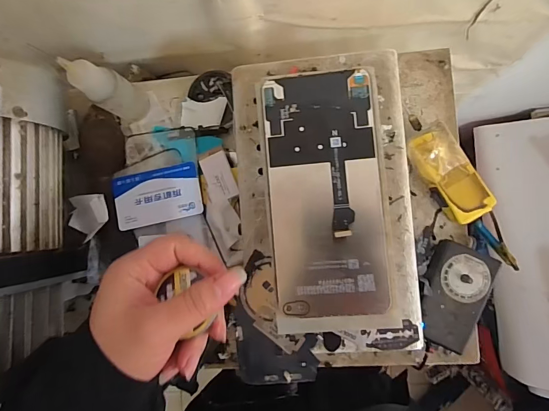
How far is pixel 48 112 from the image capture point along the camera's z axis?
31.5 centimetres

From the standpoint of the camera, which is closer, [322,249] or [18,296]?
[322,249]

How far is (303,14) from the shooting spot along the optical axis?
393 mm

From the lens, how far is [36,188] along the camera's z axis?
0.992 feet

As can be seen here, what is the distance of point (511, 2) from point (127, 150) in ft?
1.418

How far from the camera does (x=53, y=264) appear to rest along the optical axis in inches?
13.63

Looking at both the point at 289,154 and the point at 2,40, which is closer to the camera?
the point at 289,154

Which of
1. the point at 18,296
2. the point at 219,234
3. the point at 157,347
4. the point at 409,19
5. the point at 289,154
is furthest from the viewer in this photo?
the point at 409,19

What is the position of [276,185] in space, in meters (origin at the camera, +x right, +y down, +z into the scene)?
(0.001, -0.013, 0.243)

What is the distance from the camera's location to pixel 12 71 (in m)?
0.283

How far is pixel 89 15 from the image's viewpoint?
38.3 cm

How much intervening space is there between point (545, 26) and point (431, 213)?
0.983 ft

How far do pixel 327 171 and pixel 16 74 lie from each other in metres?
0.253

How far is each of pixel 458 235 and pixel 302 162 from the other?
7.93 inches

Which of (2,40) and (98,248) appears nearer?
(98,248)

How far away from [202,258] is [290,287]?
0.062 metres

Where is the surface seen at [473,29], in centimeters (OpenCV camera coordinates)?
(23.2, -20.6, 42.8)

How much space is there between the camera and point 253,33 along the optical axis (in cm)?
41.4

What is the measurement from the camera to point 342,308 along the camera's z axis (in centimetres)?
23.3

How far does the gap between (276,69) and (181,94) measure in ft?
0.447

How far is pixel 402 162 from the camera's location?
28.8cm

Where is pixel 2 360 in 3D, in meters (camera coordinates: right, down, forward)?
(-0.198, 0.113, 0.267)

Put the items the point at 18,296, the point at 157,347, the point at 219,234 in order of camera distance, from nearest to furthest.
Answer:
the point at 157,347, the point at 18,296, the point at 219,234
